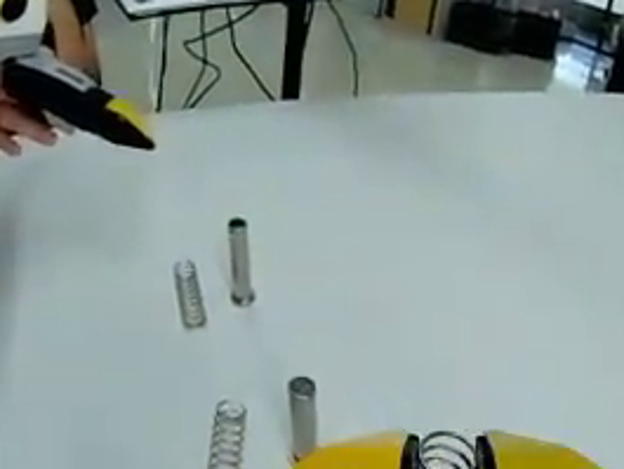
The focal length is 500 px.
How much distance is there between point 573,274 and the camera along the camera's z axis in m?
0.38

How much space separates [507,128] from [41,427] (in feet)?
2.23

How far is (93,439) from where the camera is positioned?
0.762 ft

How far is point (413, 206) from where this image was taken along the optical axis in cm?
46.6

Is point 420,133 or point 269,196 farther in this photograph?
point 420,133

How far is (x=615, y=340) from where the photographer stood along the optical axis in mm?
306

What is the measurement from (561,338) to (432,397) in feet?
0.37

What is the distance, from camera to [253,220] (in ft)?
1.41

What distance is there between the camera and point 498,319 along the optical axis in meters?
0.33

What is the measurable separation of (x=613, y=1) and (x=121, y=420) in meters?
5.72

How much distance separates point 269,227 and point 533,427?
261mm

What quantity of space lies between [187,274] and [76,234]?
0.13 m

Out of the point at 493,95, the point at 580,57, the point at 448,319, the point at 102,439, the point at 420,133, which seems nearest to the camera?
the point at 102,439

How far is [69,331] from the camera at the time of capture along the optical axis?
30.0cm

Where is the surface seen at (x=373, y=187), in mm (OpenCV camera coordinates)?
(60, -47, 495)

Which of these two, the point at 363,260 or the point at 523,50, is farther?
the point at 523,50

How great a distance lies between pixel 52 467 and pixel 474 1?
16.606 feet

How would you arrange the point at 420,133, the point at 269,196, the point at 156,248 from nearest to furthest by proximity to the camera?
the point at 156,248, the point at 269,196, the point at 420,133

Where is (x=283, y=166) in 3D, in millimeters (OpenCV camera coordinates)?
(-31, -72, 526)

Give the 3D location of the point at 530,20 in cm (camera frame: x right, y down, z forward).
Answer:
(205.8, -214.8, 426.7)

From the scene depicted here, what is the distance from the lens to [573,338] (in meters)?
0.31

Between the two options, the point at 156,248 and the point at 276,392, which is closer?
the point at 276,392

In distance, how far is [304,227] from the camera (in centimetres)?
42.3
